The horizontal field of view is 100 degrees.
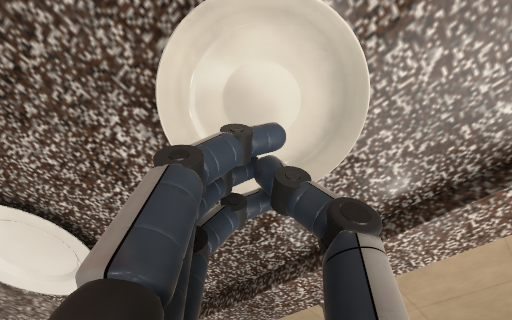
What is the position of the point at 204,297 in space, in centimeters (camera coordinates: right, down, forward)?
(-11.5, 30.8, 48.2)

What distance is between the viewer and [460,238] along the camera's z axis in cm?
31.1

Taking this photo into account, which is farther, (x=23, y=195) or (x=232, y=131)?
(x=23, y=195)

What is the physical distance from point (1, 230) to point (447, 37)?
699 millimetres

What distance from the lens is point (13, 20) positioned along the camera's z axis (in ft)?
0.709

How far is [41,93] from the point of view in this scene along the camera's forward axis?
254mm

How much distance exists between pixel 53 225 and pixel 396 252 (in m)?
0.544

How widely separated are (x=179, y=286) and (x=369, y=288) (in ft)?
0.184

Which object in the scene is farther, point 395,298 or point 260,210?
point 260,210

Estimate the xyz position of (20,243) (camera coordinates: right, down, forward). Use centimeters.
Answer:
(-43.0, 15.2, 39.2)

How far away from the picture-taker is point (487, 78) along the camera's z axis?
0.232 m

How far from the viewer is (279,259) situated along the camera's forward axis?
1.325ft

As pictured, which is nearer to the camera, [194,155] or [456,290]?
[194,155]

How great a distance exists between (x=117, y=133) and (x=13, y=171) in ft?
0.611

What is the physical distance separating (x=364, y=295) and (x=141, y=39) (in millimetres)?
273

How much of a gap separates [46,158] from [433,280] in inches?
109.10

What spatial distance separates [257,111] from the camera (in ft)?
0.822

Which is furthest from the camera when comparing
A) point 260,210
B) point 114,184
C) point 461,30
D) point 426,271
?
point 426,271

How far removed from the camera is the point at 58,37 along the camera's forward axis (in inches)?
8.77

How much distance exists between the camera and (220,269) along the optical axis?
425mm

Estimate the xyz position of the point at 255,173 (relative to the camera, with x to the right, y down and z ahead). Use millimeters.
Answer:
(0, 8, 125)

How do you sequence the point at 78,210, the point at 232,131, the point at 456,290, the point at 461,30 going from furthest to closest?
the point at 456,290 > the point at 78,210 > the point at 461,30 > the point at 232,131

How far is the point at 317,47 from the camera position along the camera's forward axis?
0.672ft
